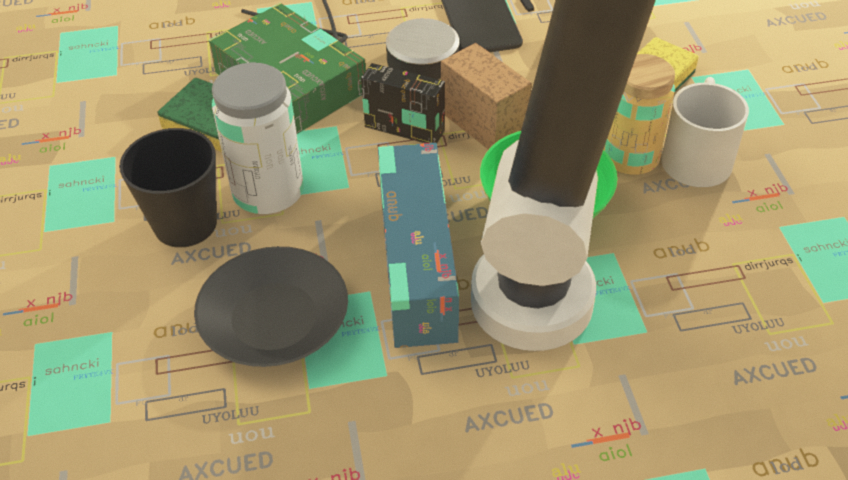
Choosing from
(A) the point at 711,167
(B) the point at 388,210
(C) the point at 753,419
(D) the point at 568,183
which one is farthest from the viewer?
(A) the point at 711,167

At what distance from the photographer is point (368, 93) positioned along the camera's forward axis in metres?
1.087

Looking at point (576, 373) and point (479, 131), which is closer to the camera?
point (576, 373)

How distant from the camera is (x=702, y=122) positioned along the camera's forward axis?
108.4 centimetres

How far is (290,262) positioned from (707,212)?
0.422 m

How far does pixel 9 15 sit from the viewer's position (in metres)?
1.280

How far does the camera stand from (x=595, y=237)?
1011 mm

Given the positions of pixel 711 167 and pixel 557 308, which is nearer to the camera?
pixel 557 308

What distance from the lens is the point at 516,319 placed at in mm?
900

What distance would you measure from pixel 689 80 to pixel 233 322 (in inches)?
23.42

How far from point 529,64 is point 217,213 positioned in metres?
0.411

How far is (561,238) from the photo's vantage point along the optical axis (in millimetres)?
814

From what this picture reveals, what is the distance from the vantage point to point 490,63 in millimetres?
1082

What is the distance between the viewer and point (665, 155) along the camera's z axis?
1.066 meters

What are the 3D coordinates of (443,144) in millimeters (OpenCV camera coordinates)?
(21, -104, 1106)

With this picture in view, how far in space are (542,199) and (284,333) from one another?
0.281 metres

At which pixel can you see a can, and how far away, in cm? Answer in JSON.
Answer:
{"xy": [421, 46], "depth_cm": 116.7}

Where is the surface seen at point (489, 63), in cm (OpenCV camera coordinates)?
(7.0, -18.8, 108.2)

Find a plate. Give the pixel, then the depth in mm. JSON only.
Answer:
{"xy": [271, 306], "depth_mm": 954}
